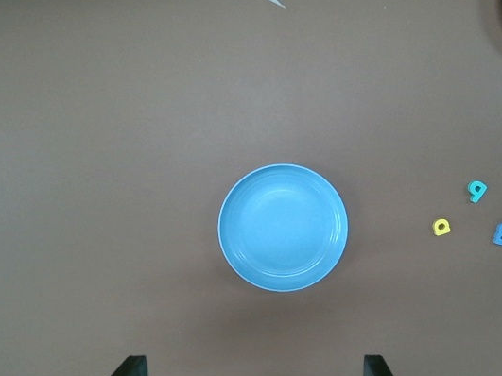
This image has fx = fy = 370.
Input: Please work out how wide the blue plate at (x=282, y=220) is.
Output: About 196 millimetres.
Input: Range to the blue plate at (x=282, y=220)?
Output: About 573 millimetres.
